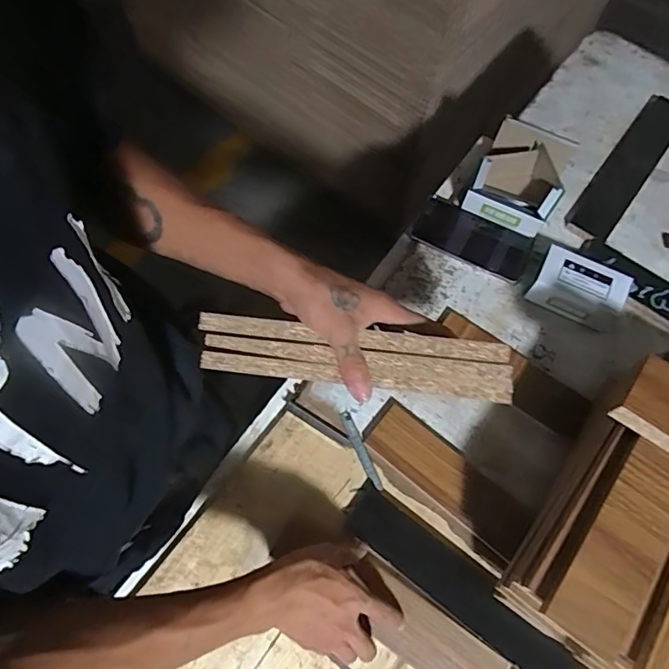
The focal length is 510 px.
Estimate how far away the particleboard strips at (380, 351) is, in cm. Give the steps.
Edges: (203, 339), (511, 373)
Real size parallel to the image plane ≈ 26.9 cm
Size in pixels = sqrt((511 - 203)^2 + (373 - 339)^2) = 310 px
Depth = focal length * real size / size in pixels = 510 * 26.9 / 310 = 44.3 cm
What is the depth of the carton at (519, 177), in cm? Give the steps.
Edges: (541, 128), (499, 226)
Real size parallel to the image plane ≈ 15.1 cm
Size in pixels = sqrt((541 - 499)^2 + (226 - 128)^2) = 107 px
Depth = focal length * real size / size in pixels = 510 * 15.1 / 107 = 72.0 cm
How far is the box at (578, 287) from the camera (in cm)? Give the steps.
Edges: (539, 271), (623, 308)
Real size parallel to the image plane ≈ 12.0 cm
Size in pixels = sqrt((623 - 539)^2 + (308 - 271)^2) = 92 px
Depth = focal length * real size / size in pixels = 510 * 12.0 / 92 = 66.5 cm
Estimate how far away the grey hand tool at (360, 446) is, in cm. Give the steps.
Edges: (342, 410), (381, 491)
Real size parallel to the image plane ≈ 10.8 cm
Size in pixels = sqrt((381 - 342)^2 + (491 - 410)^2) = 90 px
Depth = focal length * real size / size in pixels = 510 * 10.8 / 90 = 61.2 cm
